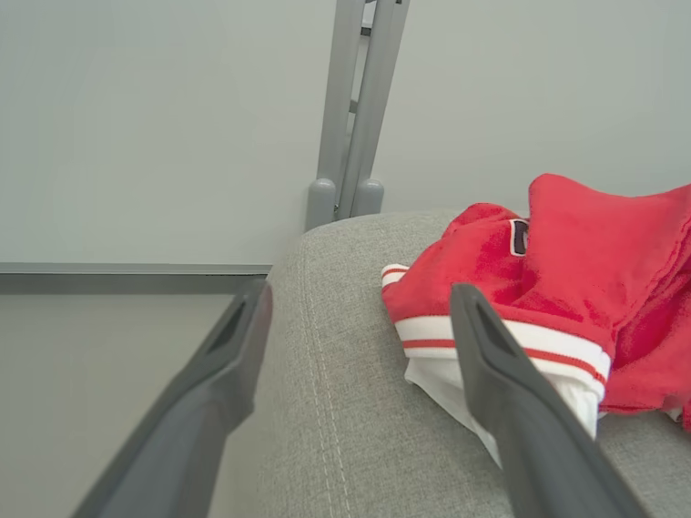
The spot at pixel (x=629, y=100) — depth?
The camera is 0.636m from the spot at pixel (x=629, y=100).
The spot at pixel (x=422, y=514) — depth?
The camera is 0.191m from the spot at pixel (x=422, y=514).
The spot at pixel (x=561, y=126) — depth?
The camera is 0.646m from the spot at pixel (x=561, y=126).
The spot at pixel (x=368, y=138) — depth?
The camera is 0.612m from the spot at pixel (x=368, y=138).
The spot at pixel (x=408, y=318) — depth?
The camera is 0.205m from the spot at pixel (x=408, y=318).
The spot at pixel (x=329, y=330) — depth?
The camera is 0.280m from the spot at pixel (x=329, y=330).
